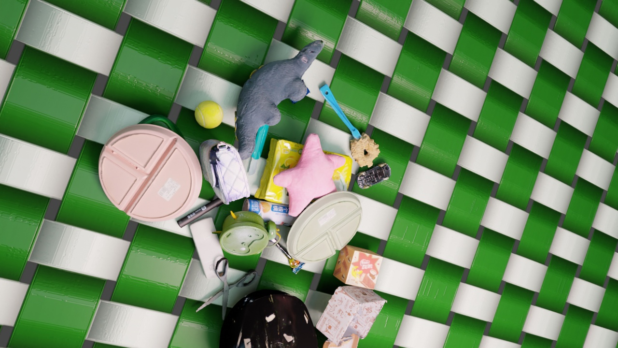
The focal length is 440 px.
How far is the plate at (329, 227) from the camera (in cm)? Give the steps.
Opposite edges: (293, 258), (355, 195)
True size ≈ 22.6 cm
Size in the image = √((355 - 293)² + (258 - 195)²) = 88 px
Depth = focal length × true size / size in the image = 440 × 22.6 / 88 = 113.0 cm
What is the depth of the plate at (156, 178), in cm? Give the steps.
Opposite edges: (98, 172), (202, 173)
True size ≈ 22.8 cm
Size in the image = √((202 - 98)² + (173 - 172)²) = 104 px
Depth = focal length × true size / size in the image = 440 × 22.8 / 104 = 96.5 cm
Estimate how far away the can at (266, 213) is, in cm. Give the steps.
Opposite edges: (242, 208), (295, 218)
True size ≈ 13.8 cm
Size in the image = √((295 - 242)² + (218 - 208)²) = 54 px
Depth = focal length × true size / size in the image = 440 × 13.8 / 54 = 112.4 cm
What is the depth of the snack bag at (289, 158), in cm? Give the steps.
Opposite edges: (264, 164), (348, 186)
True size ≈ 22.3 cm
Size in the image = √((348 - 264)² + (186 - 164)²) = 87 px
Depth = focal length × true size / size in the image = 440 × 22.3 / 87 = 112.8 cm
